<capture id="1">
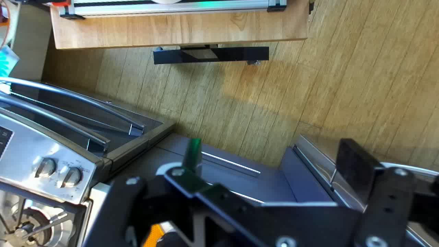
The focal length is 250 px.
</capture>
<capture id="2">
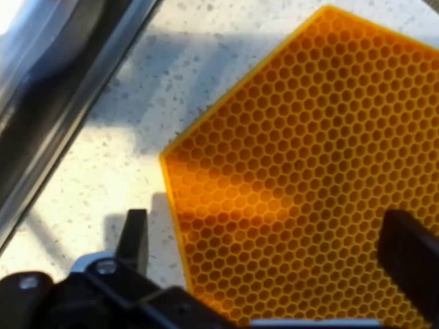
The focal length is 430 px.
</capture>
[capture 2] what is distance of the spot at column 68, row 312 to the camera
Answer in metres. Looks like 0.11 meters.
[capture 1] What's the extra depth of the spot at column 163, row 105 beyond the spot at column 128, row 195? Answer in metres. 1.44 meters behind.
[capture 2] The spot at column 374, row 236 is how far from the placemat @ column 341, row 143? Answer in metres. My estimate is 0.05 meters.
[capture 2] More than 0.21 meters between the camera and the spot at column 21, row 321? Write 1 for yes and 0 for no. 0
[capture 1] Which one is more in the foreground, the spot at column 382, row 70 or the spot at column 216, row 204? The spot at column 216, row 204 is closer.
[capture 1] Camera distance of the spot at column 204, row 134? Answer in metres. Looks like 1.55 meters.
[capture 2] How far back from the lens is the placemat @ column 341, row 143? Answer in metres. 0.20 meters, roughly.
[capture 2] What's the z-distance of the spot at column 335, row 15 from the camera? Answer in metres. Close to 0.19 meters.
